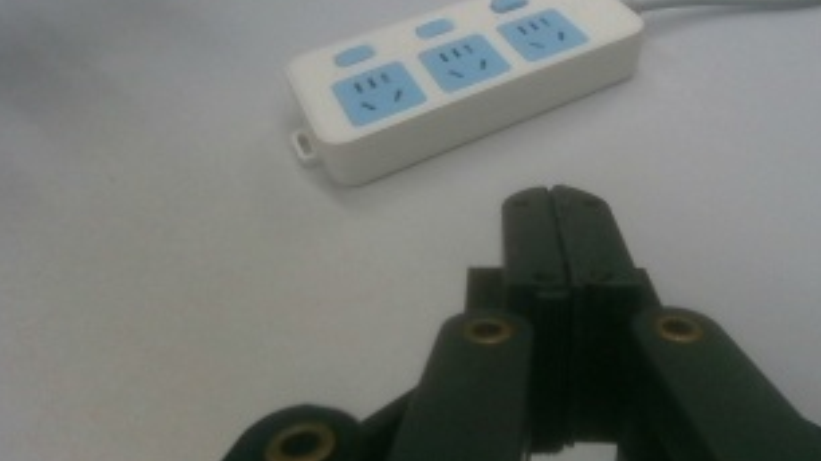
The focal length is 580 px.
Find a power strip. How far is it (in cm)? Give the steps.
Pixel: (414, 87)
Endpoints: (303, 128), (636, 17)
Size in pixels = sqrt((636 - 303)^2 + (128 - 17)^2) = 351 px
Real size ≈ 16.7 cm
Depth = focal length * real size / size in pixels = 580 * 16.7 / 351 = 27.6 cm
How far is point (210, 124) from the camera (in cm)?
29.0
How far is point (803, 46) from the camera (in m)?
0.31
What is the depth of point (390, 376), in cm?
20.3
